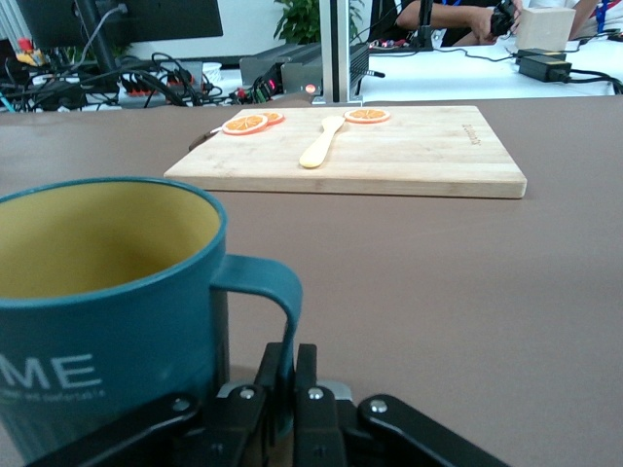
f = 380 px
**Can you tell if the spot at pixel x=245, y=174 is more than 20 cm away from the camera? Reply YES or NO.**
YES.

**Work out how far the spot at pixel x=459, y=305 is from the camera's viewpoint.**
Approx. 21.6 cm.

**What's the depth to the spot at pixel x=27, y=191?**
Approx. 13.0 cm.

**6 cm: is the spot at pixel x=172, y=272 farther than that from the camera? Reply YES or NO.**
YES.

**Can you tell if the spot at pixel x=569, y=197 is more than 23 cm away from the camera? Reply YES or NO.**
YES.

